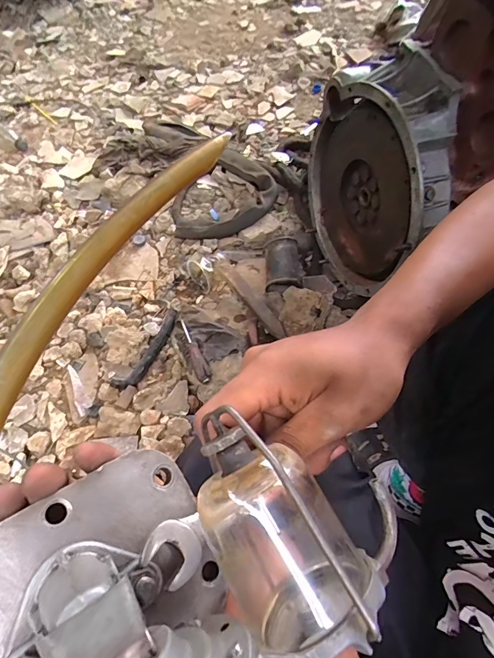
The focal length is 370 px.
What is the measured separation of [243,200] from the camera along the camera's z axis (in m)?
1.021

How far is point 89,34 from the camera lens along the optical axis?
1.461m

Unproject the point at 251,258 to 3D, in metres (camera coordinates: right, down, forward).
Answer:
(0.012, -0.180, 0.938)

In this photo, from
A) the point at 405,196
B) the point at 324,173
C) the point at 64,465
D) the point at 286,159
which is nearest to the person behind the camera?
the point at 405,196

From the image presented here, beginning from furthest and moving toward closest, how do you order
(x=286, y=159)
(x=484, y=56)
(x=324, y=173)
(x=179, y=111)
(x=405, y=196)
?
(x=179, y=111), (x=286, y=159), (x=324, y=173), (x=405, y=196), (x=484, y=56)

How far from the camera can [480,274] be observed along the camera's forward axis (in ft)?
0.860

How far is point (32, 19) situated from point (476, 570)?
2244mm

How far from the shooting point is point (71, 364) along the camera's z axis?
2.642 feet

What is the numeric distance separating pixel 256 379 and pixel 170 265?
2.603ft

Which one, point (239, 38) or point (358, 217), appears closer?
point (358, 217)

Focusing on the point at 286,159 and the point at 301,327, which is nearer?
the point at 301,327

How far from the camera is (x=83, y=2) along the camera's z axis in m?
1.538

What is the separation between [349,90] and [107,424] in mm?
738

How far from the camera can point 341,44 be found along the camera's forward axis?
126.4 cm

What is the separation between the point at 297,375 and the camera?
19.5 cm

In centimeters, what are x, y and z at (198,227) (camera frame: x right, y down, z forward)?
(-12.7, -26.5, 95.9)

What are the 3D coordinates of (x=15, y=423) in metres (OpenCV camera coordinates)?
(-0.472, 0.192, 0.752)

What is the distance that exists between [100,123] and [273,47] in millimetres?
704

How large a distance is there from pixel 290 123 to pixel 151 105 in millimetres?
493

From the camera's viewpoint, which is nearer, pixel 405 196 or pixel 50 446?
pixel 405 196

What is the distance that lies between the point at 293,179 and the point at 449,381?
741 millimetres

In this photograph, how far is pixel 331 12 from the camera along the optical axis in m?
1.369

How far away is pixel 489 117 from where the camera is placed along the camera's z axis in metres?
0.473
